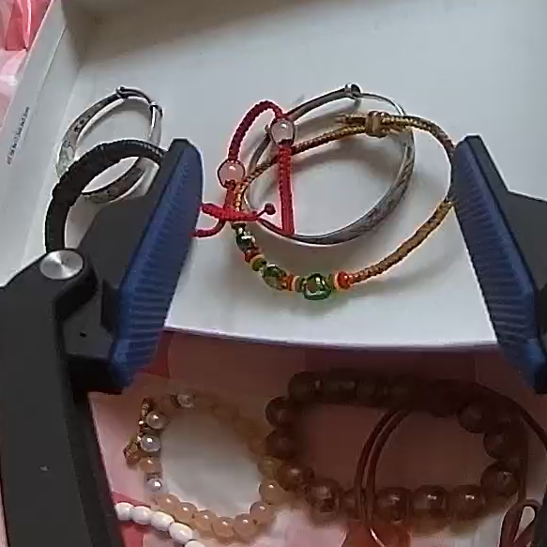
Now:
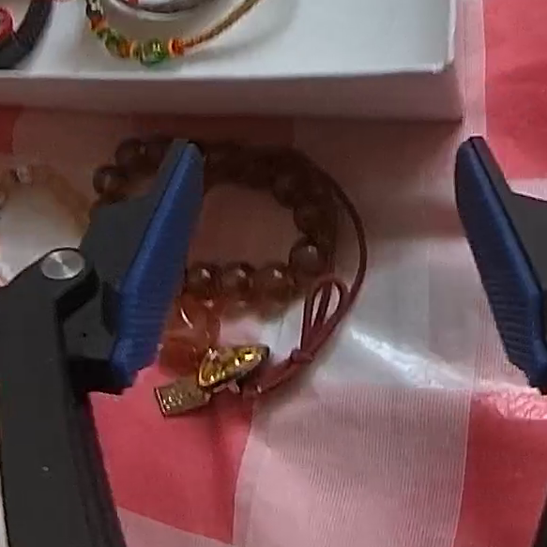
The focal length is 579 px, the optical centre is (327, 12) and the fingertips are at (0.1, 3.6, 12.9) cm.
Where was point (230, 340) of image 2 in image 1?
out of view
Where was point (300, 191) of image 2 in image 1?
[488, 420]
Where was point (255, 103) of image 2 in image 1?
[432, 334]
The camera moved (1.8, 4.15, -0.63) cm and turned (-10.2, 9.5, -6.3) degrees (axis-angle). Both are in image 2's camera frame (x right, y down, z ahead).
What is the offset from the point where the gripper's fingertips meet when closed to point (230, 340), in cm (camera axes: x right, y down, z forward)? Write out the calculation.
In image 1: out of view, so can't triangulate
Depth: about 13.7 cm
Right of the camera: about -2.6 cm
Down from the camera: about 8.9 cm
Offset = (right, down, depth) - fingertips = (-2.6, 8.9, 13.7) - (0.1, 3.6, 12.9) = (-2.7, 5.3, 0.8) cm
Is that point where the fingertips would close? no
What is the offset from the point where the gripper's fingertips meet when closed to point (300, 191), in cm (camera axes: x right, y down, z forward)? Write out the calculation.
In image 1: (488, 420)
Lens distortion: too large to triangulate
Depth: about 15.4 cm
Right of the camera = (x - centre x) * depth / focal length = (300 - 327) * 15.4 / 579 = -0.7 cm
Down from the camera = (y - centre y) * depth / focal length = (191 - 12) * 15.4 / 579 = 4.8 cm
Offset = (right, down, depth) - fingertips = (-0.7, 4.8, 15.4) - (0.1, 3.6, 12.9) = (-0.8, 1.2, 2.5) cm
Is that point where the fingertips would close? no
